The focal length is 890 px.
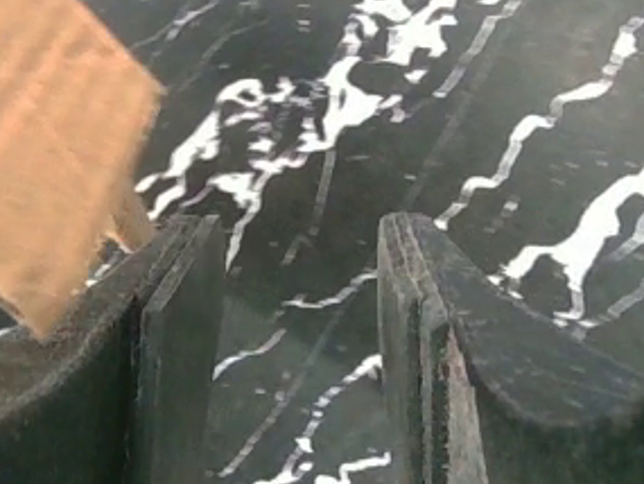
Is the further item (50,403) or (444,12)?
(444,12)

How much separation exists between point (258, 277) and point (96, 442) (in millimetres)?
214

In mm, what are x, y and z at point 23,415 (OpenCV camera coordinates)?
(-22, 13, 69)

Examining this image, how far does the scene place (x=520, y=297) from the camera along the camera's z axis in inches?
9.66

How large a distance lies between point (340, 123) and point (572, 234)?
0.312 feet

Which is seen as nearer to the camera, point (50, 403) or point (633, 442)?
point (633, 442)

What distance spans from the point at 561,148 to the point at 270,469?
12.8 cm

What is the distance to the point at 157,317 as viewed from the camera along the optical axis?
0.11 m

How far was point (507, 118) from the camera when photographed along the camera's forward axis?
26.5cm

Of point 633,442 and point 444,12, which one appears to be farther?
point 444,12

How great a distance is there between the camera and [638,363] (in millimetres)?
222

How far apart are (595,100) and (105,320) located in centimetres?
19.0

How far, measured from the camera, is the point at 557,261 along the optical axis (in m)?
0.24

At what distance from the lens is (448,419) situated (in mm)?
101

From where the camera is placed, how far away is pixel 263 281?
0.30 meters

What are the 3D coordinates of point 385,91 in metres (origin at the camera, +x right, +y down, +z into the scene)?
(0.021, -0.051, 0.296)

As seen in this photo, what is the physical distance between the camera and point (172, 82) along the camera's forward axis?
36.2 cm

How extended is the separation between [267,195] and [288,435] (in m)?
0.08

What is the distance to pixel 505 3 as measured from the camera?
279 millimetres

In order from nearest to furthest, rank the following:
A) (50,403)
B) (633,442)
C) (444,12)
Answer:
(633,442), (50,403), (444,12)

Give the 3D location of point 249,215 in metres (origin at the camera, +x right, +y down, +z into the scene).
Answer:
(-0.025, -0.010, 0.313)

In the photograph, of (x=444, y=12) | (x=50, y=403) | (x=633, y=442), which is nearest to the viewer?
(x=633, y=442)
